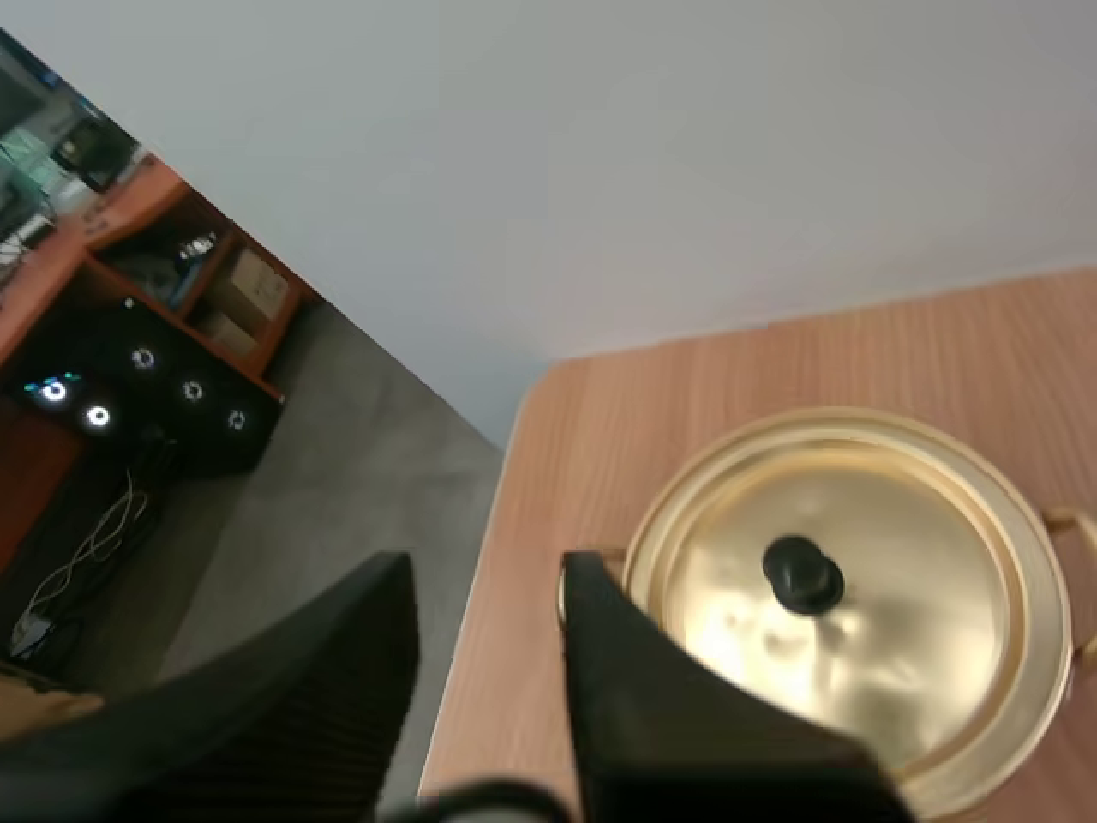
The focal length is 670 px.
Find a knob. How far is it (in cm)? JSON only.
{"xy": [803, 573], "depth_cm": 24.9}
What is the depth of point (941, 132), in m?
0.317
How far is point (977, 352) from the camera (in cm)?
36.9
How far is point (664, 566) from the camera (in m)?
0.315
